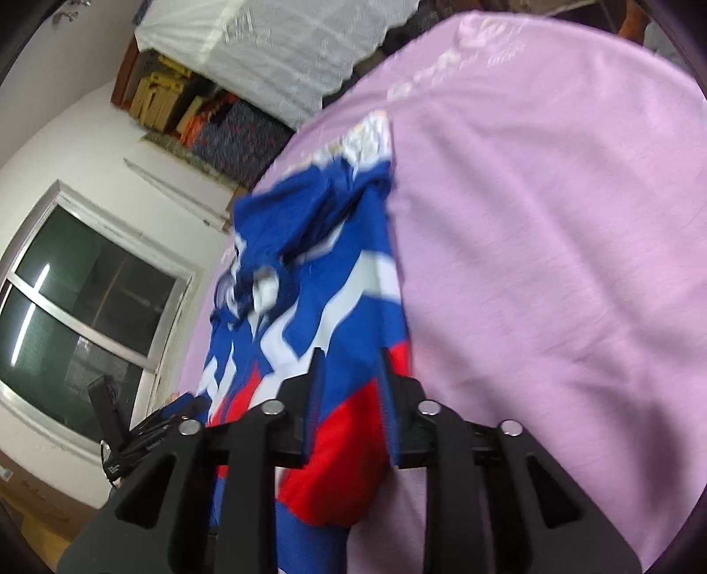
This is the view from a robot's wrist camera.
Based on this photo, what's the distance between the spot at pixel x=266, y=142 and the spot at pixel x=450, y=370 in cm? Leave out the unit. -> 161.0
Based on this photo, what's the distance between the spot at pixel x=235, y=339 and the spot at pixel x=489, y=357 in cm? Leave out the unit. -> 28.8
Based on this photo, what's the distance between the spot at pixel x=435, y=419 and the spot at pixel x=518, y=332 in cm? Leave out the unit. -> 4.9
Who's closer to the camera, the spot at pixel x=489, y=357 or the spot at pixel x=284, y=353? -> spot at pixel x=489, y=357
